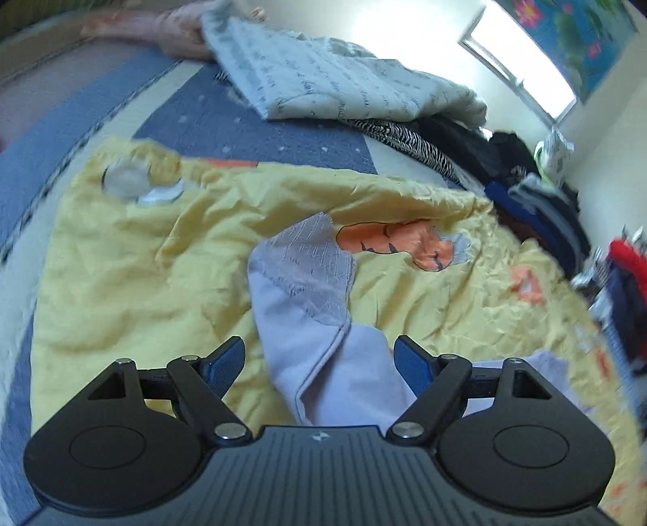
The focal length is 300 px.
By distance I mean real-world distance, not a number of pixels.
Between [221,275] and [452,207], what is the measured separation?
0.367 m

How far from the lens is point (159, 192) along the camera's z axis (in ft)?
0.723

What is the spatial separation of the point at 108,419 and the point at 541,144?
2317 millimetres

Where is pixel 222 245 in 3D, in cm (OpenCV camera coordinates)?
(-7.4, -1.8, 22.1)

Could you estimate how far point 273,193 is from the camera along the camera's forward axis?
0.256 metres

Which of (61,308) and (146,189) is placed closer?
(61,308)

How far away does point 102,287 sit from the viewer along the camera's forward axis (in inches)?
6.27

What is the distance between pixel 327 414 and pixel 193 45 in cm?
69.3

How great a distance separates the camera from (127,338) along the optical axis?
0.151 metres

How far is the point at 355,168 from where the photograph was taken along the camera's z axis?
450 millimetres

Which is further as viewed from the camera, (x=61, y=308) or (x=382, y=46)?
(x=382, y=46)

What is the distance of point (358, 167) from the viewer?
453mm

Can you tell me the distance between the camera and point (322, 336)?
20.3 cm

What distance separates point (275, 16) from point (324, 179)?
151.6 cm

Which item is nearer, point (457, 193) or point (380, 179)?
point (380, 179)

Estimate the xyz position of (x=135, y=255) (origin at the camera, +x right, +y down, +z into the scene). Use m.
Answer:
(-0.129, -0.010, 0.184)

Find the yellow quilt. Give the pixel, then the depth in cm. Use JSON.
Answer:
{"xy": [121, 263], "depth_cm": 17.4}

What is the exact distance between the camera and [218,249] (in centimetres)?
21.8
